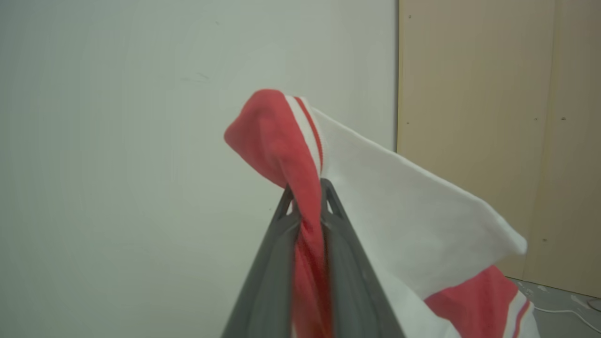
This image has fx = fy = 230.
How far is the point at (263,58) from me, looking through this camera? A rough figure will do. 0.53 m.
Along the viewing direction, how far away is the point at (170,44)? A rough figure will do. 0.39 m, roughly.
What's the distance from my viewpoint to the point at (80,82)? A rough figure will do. Approximately 0.30 m.
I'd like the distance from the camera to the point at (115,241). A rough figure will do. The point at (115,241) sits about 0.35 m away.
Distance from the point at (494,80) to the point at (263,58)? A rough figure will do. Close to 0.67 m.
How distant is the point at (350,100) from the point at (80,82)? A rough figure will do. approx 0.59 m
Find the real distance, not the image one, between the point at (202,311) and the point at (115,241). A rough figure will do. It's about 0.23 m.
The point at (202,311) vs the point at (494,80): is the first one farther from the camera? no
